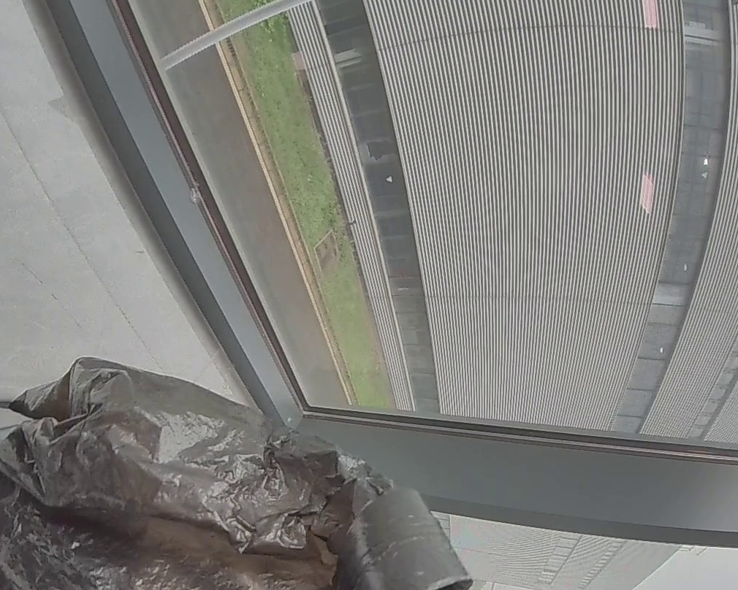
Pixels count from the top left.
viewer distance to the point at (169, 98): 0.498 meters
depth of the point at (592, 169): 0.429 meters
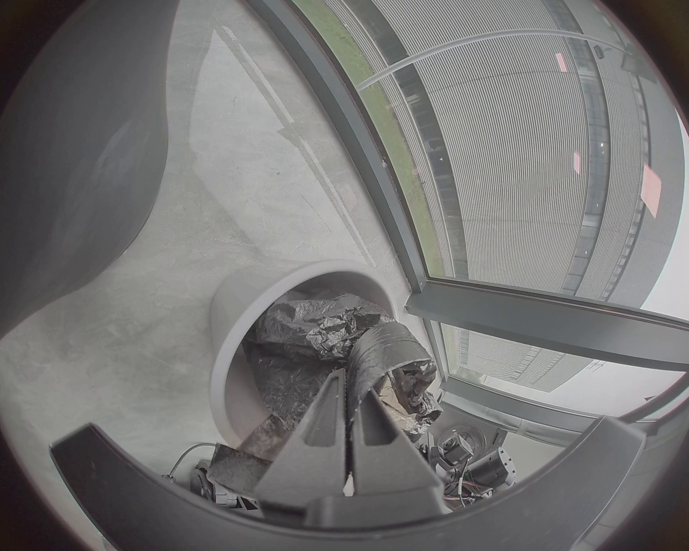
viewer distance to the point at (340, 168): 0.431 meters
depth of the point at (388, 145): 0.454 meters
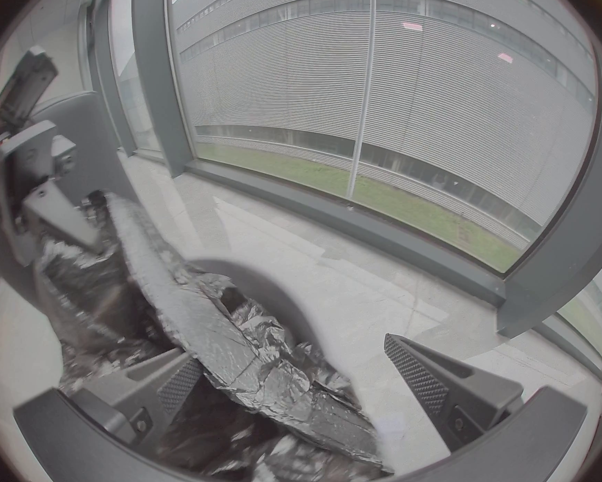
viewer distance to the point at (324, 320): 0.341 meters
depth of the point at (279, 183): 0.615 meters
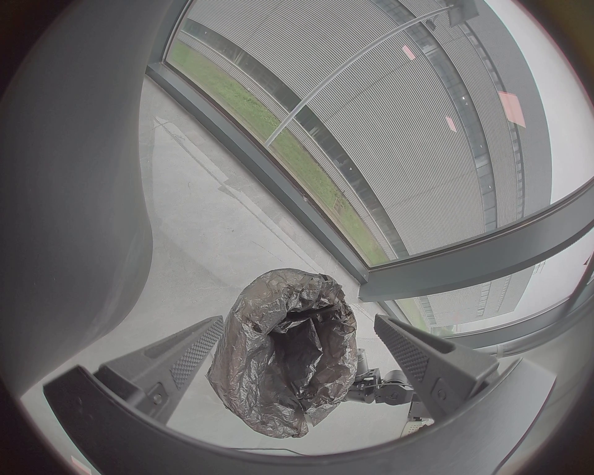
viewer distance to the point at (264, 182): 0.537 meters
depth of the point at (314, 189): 0.608 meters
